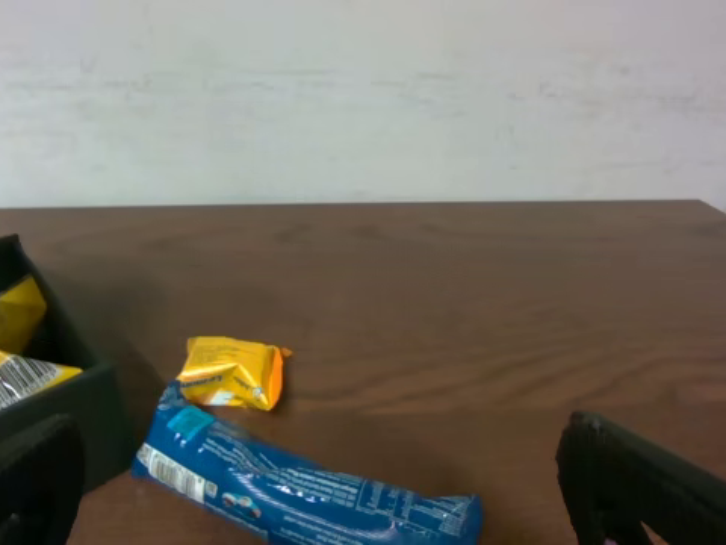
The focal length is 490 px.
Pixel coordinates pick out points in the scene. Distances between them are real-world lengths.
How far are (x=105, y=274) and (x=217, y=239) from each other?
4.64 inches

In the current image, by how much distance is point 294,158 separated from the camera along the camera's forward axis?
0.583 meters

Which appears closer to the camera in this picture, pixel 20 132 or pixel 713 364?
pixel 713 364

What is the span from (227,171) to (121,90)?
0.145 metres

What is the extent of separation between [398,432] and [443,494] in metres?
0.046

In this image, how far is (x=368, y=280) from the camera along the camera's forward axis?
0.458 m

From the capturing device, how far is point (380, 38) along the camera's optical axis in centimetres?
53.2

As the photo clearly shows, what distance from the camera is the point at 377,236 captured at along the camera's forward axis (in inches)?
21.10

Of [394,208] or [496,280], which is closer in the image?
[496,280]

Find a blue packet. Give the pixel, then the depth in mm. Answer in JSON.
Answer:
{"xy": [291, 483], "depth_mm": 228}

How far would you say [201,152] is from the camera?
22.24 inches

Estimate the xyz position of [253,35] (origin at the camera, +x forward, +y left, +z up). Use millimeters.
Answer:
(513, 118, 253)

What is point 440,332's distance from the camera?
1.300 feet

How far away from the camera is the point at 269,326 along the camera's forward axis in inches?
15.39

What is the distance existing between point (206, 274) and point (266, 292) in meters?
0.067

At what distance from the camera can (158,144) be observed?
21.83 inches

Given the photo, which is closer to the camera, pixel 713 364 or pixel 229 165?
pixel 713 364

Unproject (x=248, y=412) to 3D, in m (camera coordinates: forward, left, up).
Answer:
(0.311, 0.074, -0.090)
